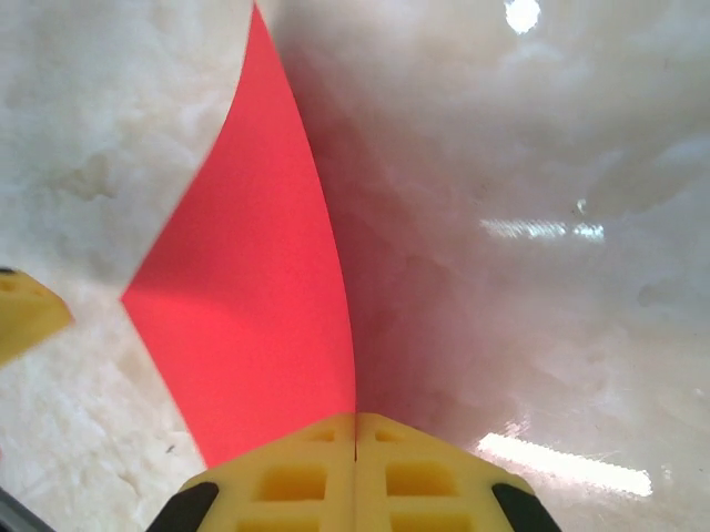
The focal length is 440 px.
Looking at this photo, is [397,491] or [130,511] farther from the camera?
[130,511]

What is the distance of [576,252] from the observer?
0.125 metres

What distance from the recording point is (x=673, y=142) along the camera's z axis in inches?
4.35

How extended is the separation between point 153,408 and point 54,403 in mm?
125

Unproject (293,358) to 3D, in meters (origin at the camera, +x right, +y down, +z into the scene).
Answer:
(-0.027, 0.038, 0.188)

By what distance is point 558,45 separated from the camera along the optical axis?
121 mm

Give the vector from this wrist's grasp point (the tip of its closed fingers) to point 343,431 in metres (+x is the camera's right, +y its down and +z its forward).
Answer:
(-0.003, -0.006, -0.013)

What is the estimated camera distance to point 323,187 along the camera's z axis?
0.168 meters

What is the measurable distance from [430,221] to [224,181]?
0.100 metres

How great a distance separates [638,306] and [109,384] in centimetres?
28.3

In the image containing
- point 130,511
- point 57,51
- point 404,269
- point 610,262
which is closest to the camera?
point 610,262

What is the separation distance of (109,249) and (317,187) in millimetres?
153

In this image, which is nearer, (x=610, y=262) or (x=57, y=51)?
(x=610, y=262)

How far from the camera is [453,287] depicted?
14.6 cm

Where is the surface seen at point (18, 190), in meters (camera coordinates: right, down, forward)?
(-0.237, -0.057, 0.303)

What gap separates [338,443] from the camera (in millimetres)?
76

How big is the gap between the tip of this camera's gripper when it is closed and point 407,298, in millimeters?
69

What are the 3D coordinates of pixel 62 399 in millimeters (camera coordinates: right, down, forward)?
(-208, 92, 307)

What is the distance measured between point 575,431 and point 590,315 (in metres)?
0.036

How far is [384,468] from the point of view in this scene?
69 mm

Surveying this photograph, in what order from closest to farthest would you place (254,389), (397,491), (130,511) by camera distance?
(397,491) → (254,389) → (130,511)

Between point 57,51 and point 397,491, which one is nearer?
point 397,491

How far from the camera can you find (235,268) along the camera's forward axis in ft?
0.652

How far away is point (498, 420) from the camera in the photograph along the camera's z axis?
5.64 inches

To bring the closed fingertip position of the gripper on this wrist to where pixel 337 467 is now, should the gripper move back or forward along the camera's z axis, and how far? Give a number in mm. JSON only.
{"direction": "back", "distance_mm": 25}

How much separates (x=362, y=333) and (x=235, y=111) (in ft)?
0.357

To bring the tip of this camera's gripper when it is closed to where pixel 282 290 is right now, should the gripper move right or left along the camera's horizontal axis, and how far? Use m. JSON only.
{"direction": "left", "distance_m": 0.032}
